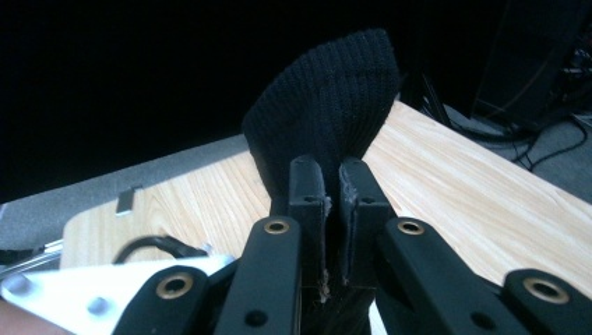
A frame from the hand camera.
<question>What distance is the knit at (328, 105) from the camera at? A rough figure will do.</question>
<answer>approximately 11 cm</answer>
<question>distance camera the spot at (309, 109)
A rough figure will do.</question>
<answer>approximately 11 cm</answer>
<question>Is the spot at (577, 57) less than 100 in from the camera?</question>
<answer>yes</answer>
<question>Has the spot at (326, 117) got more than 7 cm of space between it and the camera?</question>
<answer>yes</answer>
